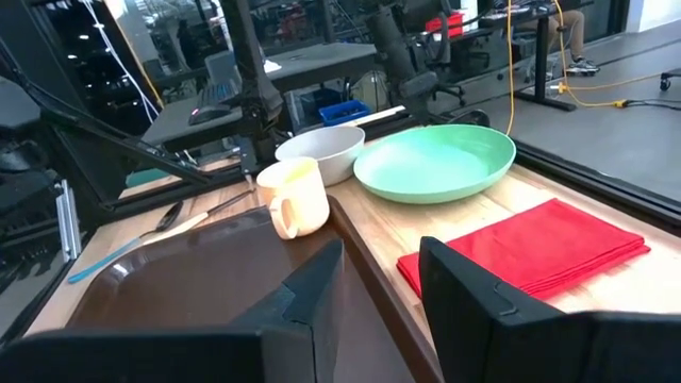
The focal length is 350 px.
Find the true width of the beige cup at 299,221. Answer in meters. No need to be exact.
0.08m

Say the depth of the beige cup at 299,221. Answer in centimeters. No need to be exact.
47cm

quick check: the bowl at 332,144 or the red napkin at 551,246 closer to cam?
The red napkin

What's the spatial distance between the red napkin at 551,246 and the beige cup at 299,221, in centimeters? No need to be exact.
30cm

